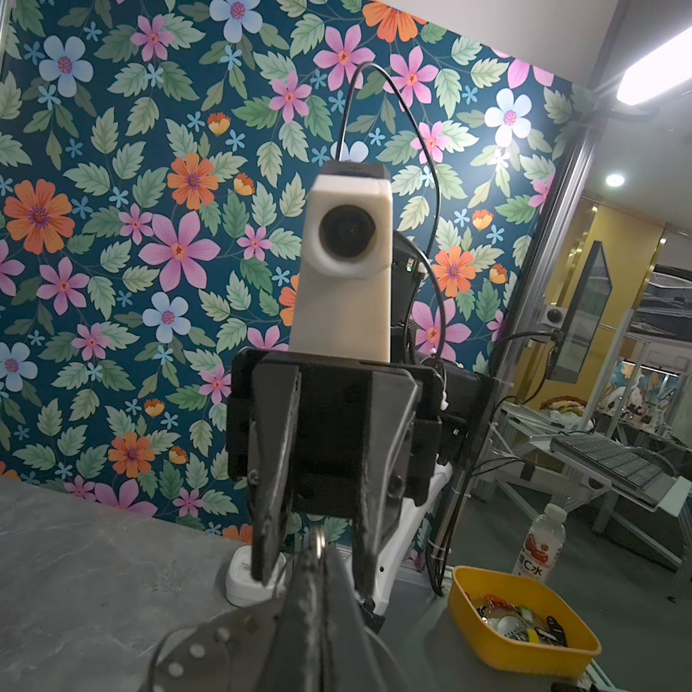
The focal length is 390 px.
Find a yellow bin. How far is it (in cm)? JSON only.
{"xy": [519, 657], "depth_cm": 61.7}
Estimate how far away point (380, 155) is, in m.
0.701
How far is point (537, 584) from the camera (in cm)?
77.6
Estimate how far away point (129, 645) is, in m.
0.489
